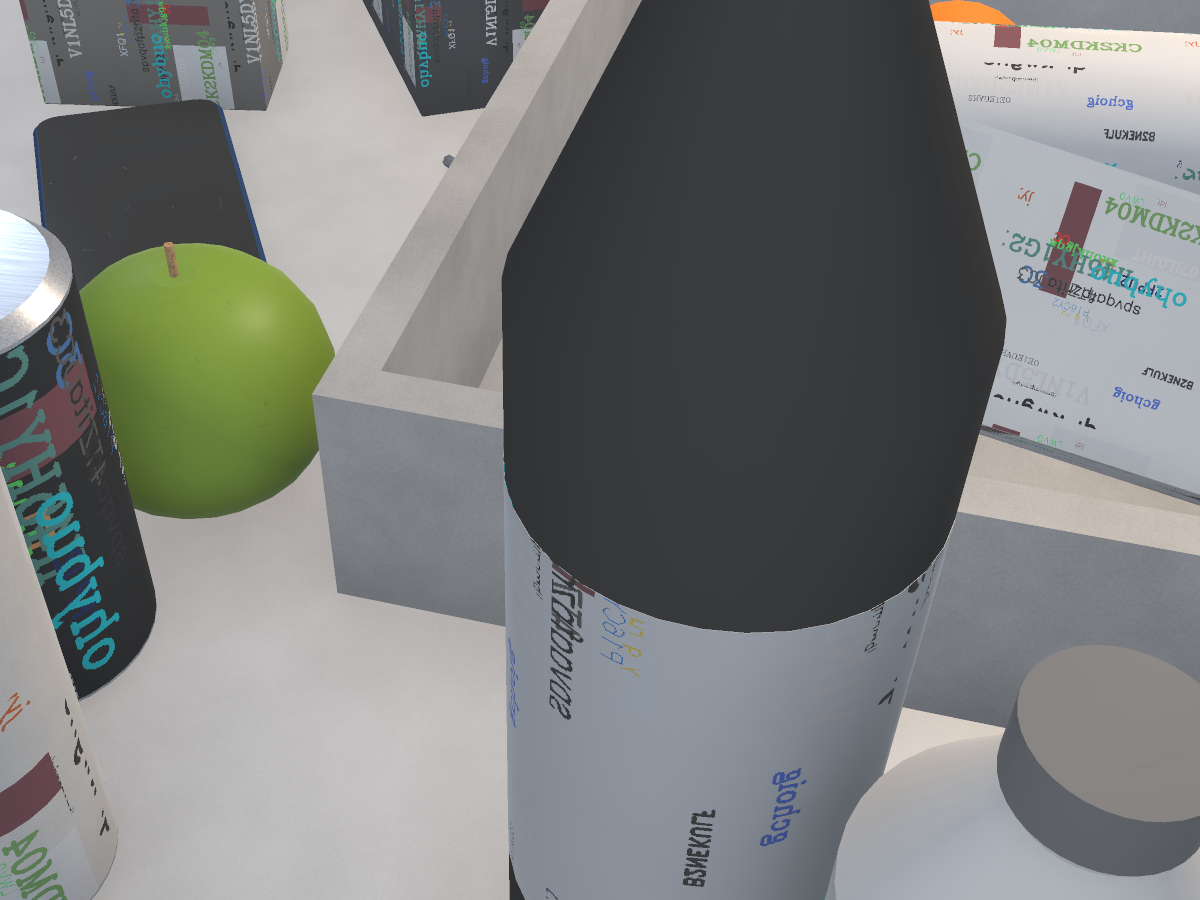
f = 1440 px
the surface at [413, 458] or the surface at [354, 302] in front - the surface at [413, 458]
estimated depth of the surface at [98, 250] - 52.6 cm
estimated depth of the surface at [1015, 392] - 38.2 cm
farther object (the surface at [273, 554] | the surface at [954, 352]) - the surface at [273, 554]
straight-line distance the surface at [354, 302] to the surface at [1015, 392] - 24.7 cm
